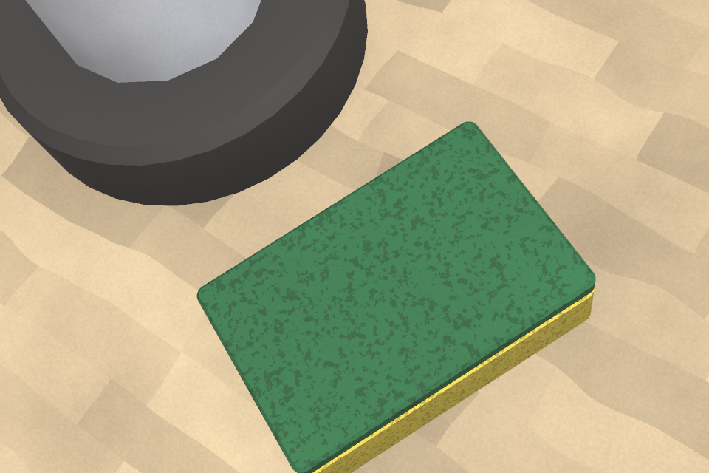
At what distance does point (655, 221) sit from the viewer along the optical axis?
266mm

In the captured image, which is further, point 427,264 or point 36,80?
point 36,80

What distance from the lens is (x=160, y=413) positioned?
270mm

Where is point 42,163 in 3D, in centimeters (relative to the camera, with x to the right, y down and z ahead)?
(-10.0, -2.3, 30.9)

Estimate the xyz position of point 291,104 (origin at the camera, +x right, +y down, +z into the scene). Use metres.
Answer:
(-0.017, -0.036, 0.267)

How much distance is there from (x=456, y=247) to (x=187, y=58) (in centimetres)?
9.1

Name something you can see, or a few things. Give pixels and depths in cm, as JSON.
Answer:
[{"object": "sponge", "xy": [397, 303], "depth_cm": 23.9}]

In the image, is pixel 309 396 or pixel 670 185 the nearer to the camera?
pixel 309 396

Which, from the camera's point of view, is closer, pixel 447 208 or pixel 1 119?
pixel 447 208

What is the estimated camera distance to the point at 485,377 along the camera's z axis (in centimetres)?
24.8

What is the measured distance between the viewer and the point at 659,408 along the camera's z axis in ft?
0.809

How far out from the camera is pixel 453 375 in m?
0.231

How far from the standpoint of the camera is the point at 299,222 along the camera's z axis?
28.5 centimetres

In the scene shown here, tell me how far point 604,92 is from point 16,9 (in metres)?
0.177

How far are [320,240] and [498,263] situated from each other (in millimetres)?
46

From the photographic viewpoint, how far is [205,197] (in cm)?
28.6

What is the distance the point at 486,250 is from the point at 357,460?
0.206 ft

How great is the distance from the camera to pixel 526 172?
10.96 inches
